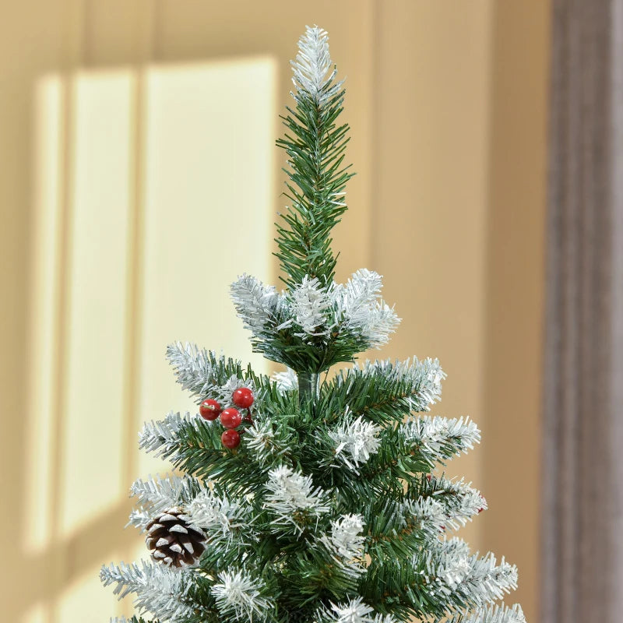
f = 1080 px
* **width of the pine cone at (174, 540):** 46 millimetres.
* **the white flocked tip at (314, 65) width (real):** 32 millimetres.
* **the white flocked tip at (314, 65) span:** 60 millimetres.
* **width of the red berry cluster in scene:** 44 millimetres.
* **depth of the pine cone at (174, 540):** 808 millimetres.
